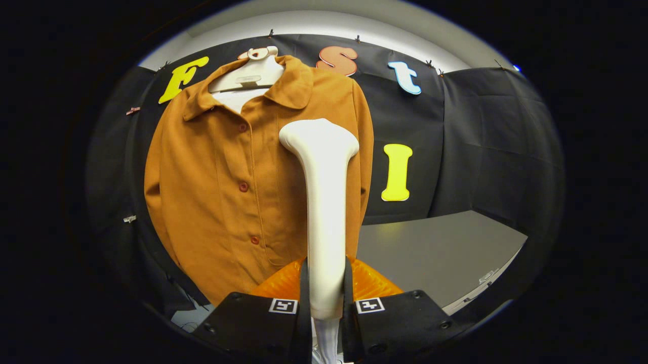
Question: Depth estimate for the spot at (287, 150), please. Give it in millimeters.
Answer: around 223 millimeters

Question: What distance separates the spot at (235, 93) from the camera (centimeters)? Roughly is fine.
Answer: around 19 centimeters

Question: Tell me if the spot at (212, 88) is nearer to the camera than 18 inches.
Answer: yes

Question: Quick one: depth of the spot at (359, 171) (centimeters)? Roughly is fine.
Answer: around 24 centimeters

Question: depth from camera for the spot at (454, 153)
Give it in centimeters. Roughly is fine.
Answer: around 71 centimeters

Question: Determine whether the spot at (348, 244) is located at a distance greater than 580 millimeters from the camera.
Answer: no

